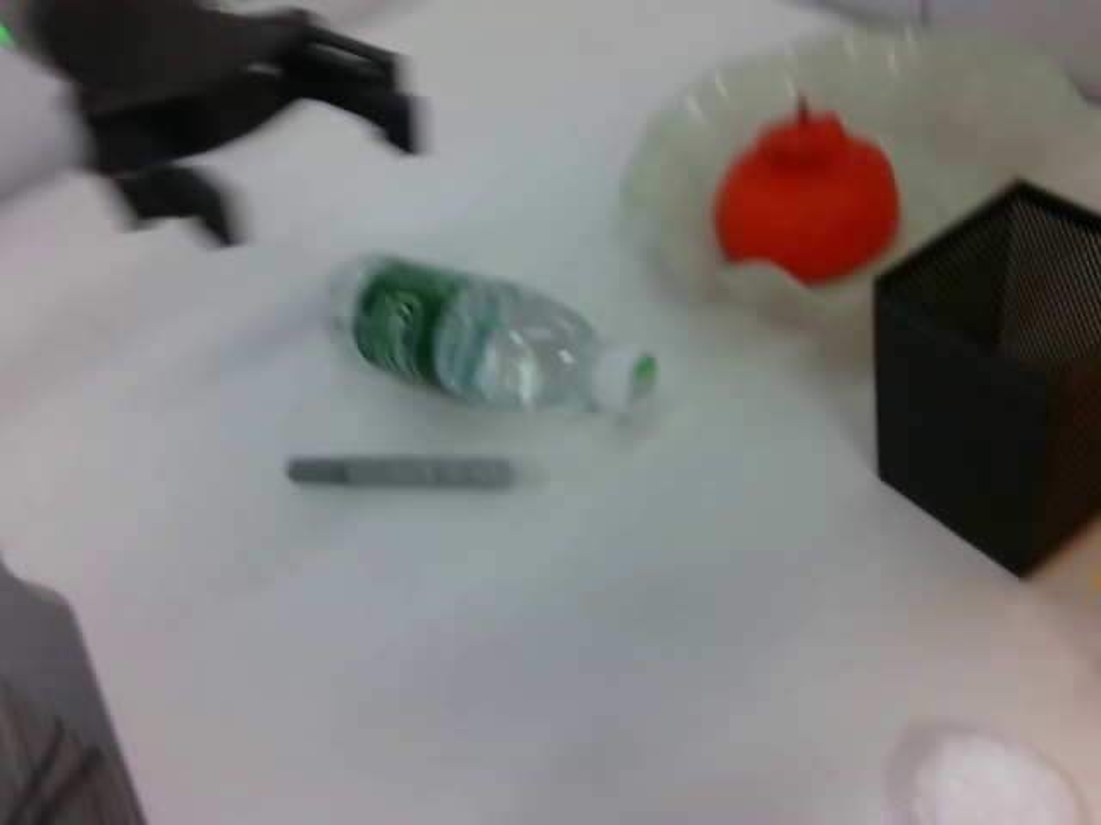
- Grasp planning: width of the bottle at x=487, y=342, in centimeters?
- 5.9 centimetres
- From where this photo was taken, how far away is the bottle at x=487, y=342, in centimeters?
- 47.2 centimetres
